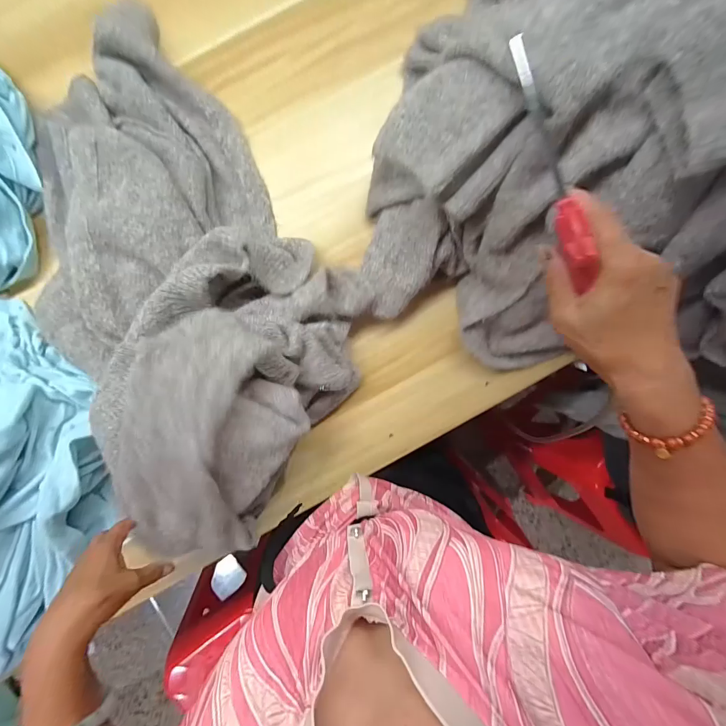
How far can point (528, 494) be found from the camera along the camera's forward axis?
4.374 feet

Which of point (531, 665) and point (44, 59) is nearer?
point (531, 665)

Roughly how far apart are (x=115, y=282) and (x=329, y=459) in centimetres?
40.1

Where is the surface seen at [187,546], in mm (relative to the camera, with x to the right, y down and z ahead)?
(-237, 249, 480)

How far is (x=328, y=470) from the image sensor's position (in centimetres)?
58.3

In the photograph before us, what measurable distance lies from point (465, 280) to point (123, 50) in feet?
1.869

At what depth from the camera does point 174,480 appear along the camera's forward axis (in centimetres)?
43.0

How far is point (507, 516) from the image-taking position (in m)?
1.214

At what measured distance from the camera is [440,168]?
0.413 m

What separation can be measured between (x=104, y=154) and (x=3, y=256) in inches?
8.04

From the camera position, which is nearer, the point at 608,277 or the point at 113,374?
the point at 608,277

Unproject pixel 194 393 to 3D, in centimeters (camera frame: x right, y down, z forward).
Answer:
(-19.4, 3.5, 40.9)

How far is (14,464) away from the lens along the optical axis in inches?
18.51

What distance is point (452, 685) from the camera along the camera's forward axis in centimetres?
17.6

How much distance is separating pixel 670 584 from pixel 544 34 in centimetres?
47.4

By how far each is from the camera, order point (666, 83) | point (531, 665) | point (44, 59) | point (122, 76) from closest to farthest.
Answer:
1. point (531, 665)
2. point (666, 83)
3. point (122, 76)
4. point (44, 59)

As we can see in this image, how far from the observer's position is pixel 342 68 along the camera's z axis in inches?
20.91

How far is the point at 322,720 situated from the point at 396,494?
0.935ft

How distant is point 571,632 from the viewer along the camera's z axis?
0.192 metres

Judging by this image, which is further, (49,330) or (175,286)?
(49,330)

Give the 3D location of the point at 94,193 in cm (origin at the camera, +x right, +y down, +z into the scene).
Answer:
(-35.6, -22.5, 46.9)

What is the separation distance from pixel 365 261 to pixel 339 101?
0.814 ft

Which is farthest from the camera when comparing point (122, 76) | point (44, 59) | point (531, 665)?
point (44, 59)
